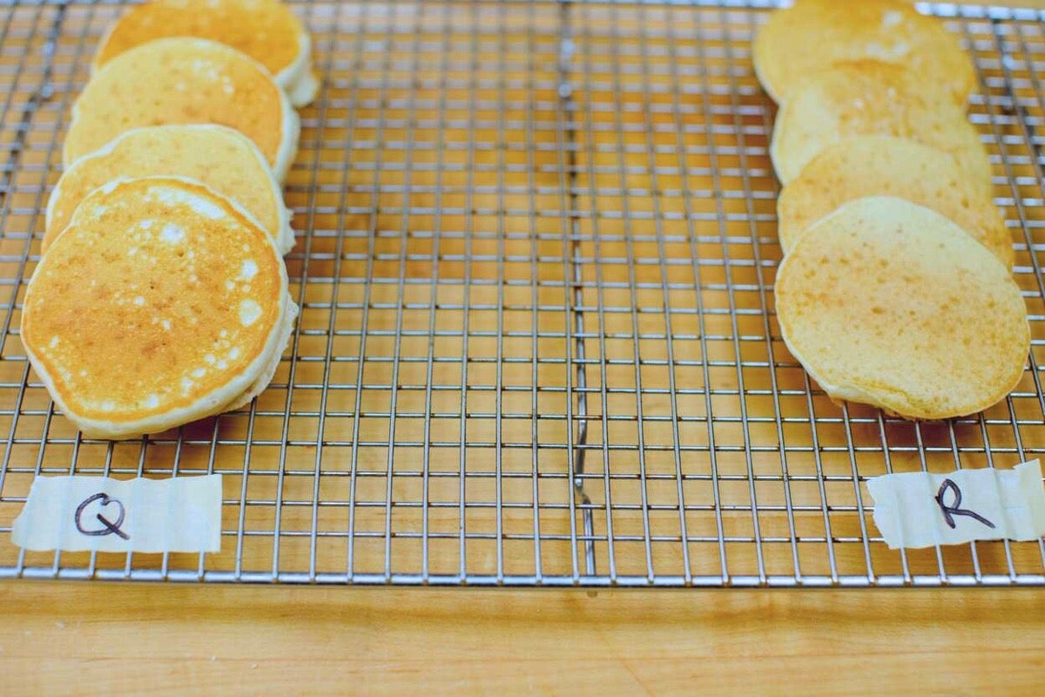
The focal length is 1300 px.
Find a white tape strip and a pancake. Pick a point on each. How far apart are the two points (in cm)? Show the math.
White tape strip: pixel (121, 514), depth ≈ 42.7 cm
Pancake: pixel (157, 308), depth ≈ 44.6 cm
Offset in the image plane ≈ 6.8 cm
Depth offset = 44.6 − 42.7 = 1.9 cm
Straight-line distance = √(offset in the image plane² + depth offset²) = √(6.8² + 1.9²) = 7.1 cm
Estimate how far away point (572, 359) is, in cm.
47.8
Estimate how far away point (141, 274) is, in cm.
45.2
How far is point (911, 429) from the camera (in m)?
0.47
